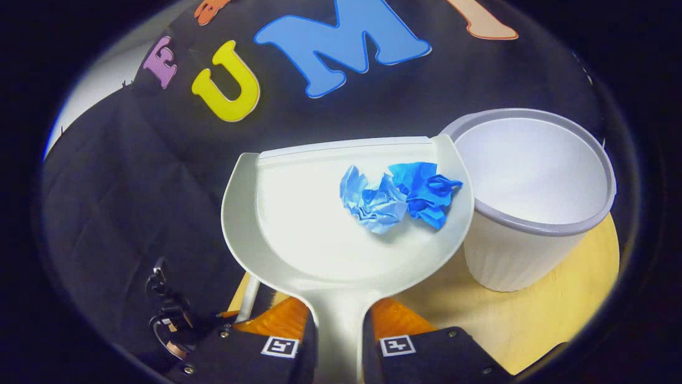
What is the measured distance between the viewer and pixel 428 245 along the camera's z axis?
0.471 ft

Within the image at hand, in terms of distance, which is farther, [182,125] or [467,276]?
[182,125]

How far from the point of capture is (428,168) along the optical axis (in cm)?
16.5

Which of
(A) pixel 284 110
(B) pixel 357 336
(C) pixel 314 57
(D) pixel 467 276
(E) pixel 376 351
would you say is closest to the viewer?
(E) pixel 376 351

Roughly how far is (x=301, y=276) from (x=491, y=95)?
676 millimetres

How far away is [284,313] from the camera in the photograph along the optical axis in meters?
0.09

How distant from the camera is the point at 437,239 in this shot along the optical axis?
142mm

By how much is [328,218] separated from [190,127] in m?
0.80

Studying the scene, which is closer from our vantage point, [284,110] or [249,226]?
[249,226]

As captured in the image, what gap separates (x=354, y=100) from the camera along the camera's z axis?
0.52m

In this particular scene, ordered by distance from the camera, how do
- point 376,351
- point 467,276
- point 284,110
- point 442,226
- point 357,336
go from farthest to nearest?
point 284,110 > point 467,276 > point 442,226 > point 357,336 > point 376,351

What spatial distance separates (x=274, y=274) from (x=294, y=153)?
5.12 inches

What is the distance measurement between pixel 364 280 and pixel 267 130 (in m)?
0.66

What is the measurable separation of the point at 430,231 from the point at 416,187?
45 mm

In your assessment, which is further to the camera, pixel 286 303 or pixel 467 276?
pixel 467 276

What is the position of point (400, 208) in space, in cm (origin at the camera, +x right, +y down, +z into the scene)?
(4.9, 1.5, 15.7)

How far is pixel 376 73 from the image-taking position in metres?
0.44

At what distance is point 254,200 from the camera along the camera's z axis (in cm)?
18.4

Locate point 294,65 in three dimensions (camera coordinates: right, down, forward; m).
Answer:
(-0.126, -0.395, 0.434)

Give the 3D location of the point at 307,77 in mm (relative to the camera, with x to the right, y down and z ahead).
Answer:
(-90, -363, 464)

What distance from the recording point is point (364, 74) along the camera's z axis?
445 millimetres

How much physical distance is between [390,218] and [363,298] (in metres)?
0.07

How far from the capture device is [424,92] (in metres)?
0.45
